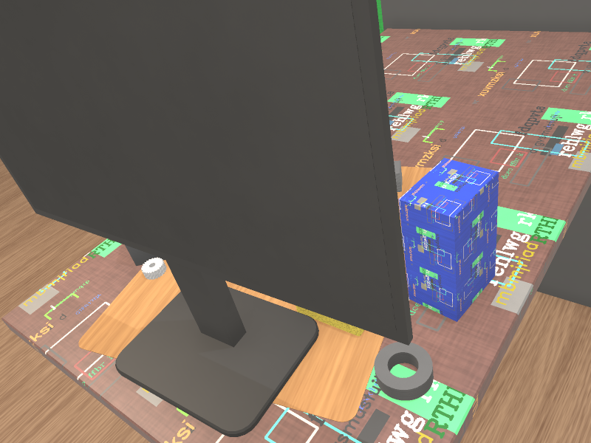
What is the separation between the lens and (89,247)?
2.40 m

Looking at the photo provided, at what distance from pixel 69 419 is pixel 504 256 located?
1526 mm

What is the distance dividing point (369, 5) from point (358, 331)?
419mm

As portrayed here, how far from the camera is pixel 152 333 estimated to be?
2.154 ft

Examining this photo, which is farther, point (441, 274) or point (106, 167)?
point (441, 274)

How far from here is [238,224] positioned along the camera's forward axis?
0.42m

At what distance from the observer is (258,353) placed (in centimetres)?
59.4

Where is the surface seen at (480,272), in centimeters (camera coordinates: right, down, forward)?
(21.4, 5.9, 58.7)

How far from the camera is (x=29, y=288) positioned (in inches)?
88.31

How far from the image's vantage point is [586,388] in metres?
1.36

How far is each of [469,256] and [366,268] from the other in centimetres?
23.3

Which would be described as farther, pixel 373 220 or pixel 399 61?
pixel 399 61

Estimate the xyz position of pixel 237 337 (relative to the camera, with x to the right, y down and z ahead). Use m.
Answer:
(-0.070, 0.139, 0.611)

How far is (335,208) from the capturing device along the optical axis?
1.114 feet

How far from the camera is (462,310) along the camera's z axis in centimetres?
58.4

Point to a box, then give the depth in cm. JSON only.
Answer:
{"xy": [450, 235], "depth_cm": 51.0}

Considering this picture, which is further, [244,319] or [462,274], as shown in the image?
[244,319]

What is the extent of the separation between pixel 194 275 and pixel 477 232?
1.008 feet
